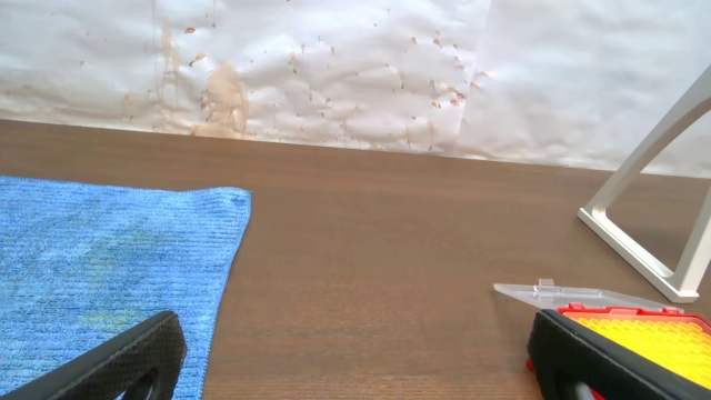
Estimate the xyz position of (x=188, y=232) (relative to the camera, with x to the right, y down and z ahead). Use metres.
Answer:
(-0.165, 0.032, 0.371)

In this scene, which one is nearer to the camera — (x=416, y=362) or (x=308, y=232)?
(x=416, y=362)

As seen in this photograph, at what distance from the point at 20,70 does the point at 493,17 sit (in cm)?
70.7

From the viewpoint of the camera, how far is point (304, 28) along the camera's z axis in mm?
528

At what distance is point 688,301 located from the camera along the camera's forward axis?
377 mm

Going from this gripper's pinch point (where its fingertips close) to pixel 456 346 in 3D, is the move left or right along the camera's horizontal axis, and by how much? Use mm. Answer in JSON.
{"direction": "right", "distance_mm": 89}

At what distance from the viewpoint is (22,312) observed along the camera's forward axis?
10.59 inches

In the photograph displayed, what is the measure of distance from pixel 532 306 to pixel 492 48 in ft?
1.335

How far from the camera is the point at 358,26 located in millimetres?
532

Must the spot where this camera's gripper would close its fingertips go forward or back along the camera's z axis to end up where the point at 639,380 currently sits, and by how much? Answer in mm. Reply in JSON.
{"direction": "back", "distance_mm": 35}

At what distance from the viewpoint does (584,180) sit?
2.059 feet

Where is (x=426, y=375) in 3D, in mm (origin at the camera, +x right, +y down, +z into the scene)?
(59, 131, 270)

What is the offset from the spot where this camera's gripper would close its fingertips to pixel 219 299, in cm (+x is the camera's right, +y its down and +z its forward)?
(-10.9, 4.7, 20.7)

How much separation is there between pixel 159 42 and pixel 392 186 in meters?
0.399

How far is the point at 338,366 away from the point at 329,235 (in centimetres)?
16.2

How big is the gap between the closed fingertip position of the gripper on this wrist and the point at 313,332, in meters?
0.208

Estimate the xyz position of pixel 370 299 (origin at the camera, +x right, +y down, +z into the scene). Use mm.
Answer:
(21, 89, 328)

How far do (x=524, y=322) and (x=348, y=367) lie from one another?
17.3cm

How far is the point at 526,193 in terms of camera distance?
0.552 metres

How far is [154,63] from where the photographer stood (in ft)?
1.752

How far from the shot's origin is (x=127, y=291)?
29.8 centimetres

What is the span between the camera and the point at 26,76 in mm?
529

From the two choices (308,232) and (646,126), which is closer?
(308,232)

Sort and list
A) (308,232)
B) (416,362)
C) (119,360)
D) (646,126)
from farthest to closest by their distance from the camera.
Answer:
1. (646,126)
2. (308,232)
3. (416,362)
4. (119,360)

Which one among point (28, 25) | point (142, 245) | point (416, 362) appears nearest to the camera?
point (416, 362)

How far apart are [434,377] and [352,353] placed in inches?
2.51

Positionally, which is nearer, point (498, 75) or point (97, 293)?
point (97, 293)
